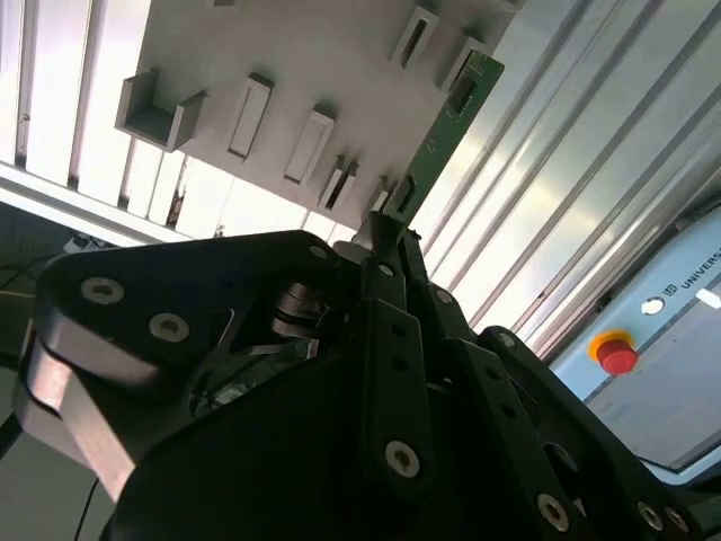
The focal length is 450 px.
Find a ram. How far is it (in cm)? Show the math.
Position in the image: (442, 132)
Opposite edges: (393, 216), (489, 57)
Span in the image = √((489 − 393)² + (216 − 57)²) = 186 px
Physical span ≈ 6.3 cm
Distance from the camera = focal length × physical span / span in the image = 450 × 6.3 / 186 = 15.2 cm
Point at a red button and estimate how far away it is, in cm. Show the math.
Position in the image: (617, 355)
Opposite edges: (609, 340), (626, 373)
Span in the image = √((626 − 609)² + (373 − 340)²) = 37 px
Physical span ≈ 3.1 cm
Distance from the camera = focal length × physical span / span in the image = 450 × 3.1 / 37 = 37.7 cm
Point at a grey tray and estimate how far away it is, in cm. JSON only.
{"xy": [337, 58], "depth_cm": 29.0}
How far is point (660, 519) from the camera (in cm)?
8.1
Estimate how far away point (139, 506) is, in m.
0.051
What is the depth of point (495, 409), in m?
0.084
